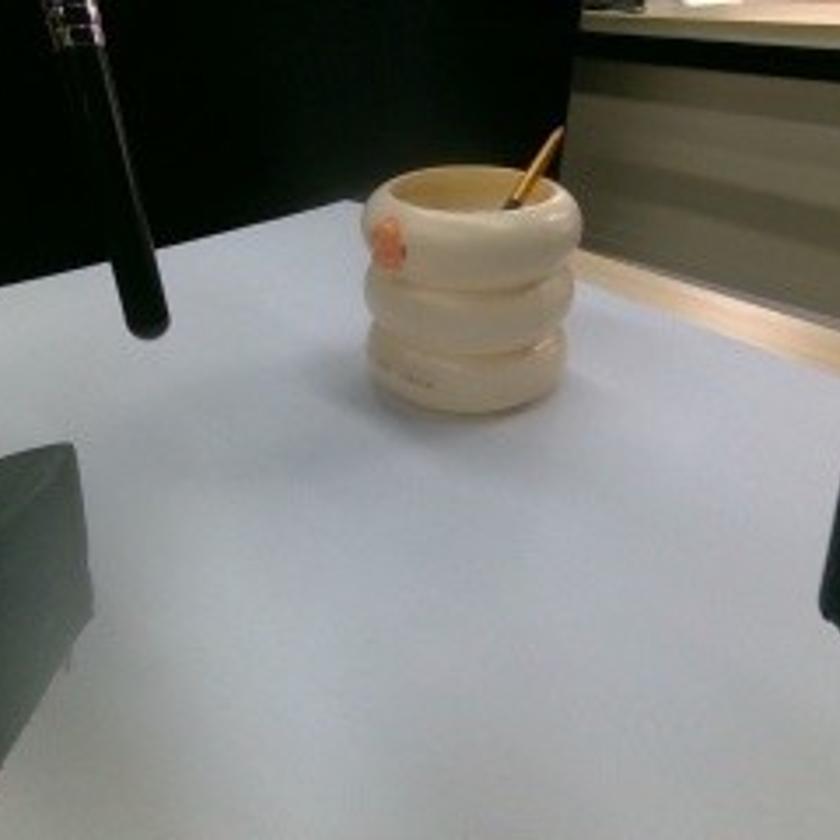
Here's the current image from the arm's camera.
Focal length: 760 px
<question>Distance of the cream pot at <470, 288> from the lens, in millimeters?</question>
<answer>329mm</answer>
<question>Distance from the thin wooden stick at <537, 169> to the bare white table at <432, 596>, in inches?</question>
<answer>8.3in</answer>
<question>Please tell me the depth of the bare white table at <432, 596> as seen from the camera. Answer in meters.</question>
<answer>0.268m</answer>
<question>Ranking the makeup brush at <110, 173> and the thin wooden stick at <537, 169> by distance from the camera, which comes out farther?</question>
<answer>the thin wooden stick</answer>
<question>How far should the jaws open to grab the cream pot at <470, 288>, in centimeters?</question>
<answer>9.6cm</answer>
